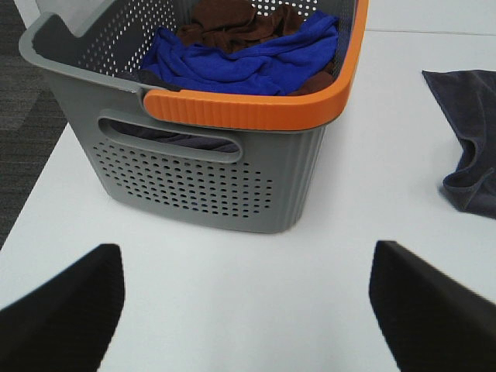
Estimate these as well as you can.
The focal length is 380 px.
teleop check: sideways distance from claw to the blue cloth at column 273, row 67?
I'd say 4.3 cm right.
Need the left-right offset of the grey basket at column 252, row 189 wrt the fingertips.
Best guess: 0.8 cm right.
If I'm looking through this camera, how far away is the blue cloth at column 273, row 67?
52.9 cm or so.
